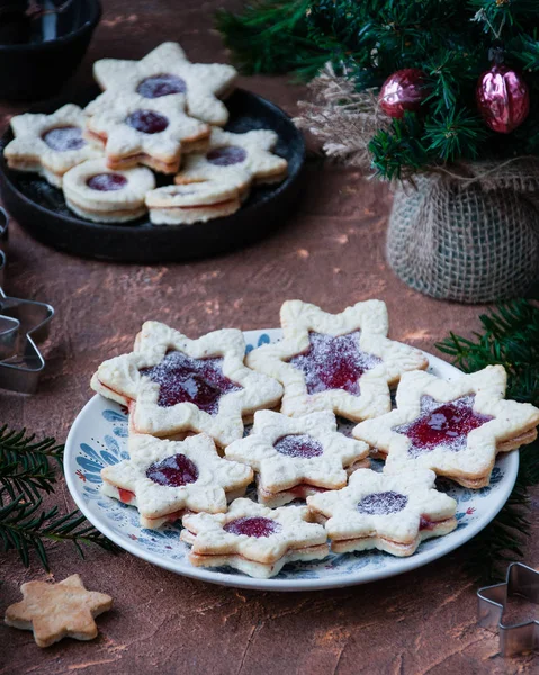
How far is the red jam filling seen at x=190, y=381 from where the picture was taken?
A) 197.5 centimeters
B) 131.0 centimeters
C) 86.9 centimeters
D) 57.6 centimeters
C) 86.9 centimeters
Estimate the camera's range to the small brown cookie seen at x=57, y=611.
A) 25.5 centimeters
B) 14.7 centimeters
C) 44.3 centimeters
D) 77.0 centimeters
D) 77.0 centimeters
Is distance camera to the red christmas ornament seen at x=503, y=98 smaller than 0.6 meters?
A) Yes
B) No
B) No
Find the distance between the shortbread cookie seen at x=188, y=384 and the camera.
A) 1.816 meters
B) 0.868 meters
B) 0.868 meters
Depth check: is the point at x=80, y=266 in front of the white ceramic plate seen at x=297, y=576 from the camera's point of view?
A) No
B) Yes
A) No
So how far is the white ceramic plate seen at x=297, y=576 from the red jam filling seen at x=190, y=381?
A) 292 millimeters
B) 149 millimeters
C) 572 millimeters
B) 149 millimeters
